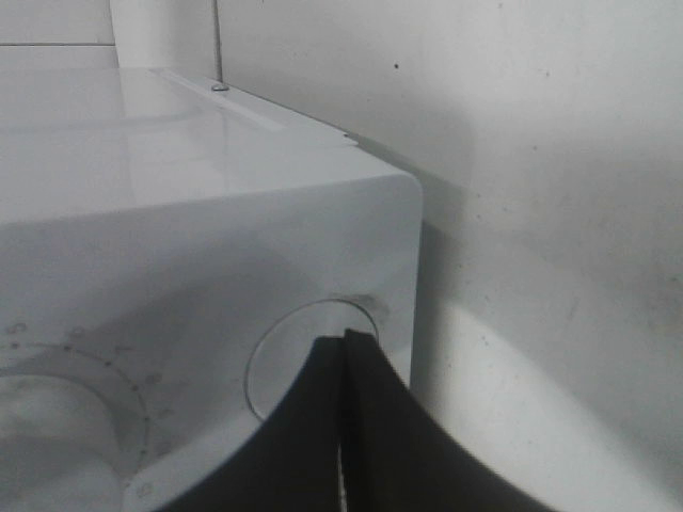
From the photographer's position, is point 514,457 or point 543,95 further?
point 514,457

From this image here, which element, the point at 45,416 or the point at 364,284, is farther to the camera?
the point at 364,284

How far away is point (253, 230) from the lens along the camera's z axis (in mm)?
115

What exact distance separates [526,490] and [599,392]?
0.135 ft

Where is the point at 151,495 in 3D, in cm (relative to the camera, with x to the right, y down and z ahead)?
(-4.4, 6.0, 12.3)

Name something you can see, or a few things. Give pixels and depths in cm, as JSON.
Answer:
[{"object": "round button", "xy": [286, 351], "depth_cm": 12.8}]

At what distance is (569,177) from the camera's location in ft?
0.367

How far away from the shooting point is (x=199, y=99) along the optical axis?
23.6 cm

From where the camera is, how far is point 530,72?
4.64 inches

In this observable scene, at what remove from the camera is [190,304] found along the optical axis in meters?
0.113

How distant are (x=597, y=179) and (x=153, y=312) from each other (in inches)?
3.67

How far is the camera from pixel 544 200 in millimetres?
119

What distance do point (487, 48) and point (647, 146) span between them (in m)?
0.048

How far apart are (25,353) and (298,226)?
58mm

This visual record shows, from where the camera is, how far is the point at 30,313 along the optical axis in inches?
3.91

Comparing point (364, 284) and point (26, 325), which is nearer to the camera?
point (26, 325)

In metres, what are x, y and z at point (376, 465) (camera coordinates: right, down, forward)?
(0.004, 0.030, 0.069)

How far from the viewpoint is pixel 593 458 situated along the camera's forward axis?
0.380ft
